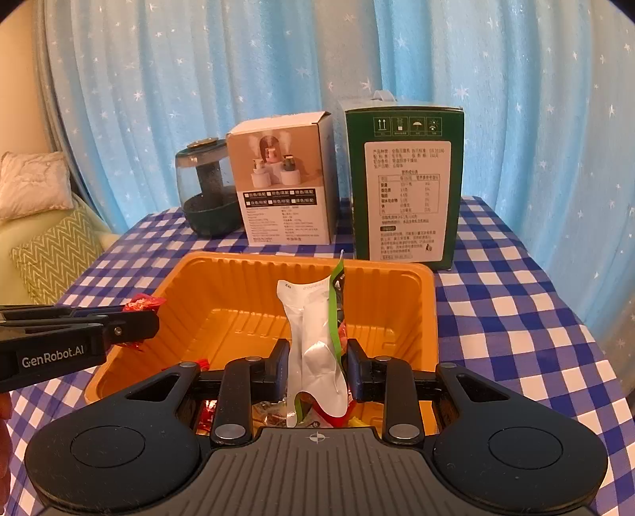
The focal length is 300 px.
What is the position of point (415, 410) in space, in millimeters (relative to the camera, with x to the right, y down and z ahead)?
(24, 33, 64)

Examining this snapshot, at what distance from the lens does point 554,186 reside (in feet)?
1.56

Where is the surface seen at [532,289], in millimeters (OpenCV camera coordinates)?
(271, 19, 303)

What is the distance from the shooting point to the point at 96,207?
3.598 feet

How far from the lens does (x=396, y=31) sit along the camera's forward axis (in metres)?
0.45

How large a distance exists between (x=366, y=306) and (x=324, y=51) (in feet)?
1.55

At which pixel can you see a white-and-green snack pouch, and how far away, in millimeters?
(314, 337), 138 millimeters

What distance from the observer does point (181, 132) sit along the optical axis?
0.75 m

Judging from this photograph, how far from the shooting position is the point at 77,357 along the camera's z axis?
91 millimetres

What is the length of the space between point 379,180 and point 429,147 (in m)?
0.07

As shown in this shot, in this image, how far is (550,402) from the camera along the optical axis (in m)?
0.19

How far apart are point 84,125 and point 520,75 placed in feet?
4.90

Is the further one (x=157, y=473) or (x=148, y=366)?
(x=148, y=366)

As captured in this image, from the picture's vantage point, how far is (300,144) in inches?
14.17

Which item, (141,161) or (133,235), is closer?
(133,235)

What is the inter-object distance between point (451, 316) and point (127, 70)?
106.9 centimetres

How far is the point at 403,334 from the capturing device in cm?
26.4

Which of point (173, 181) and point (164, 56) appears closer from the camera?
point (164, 56)
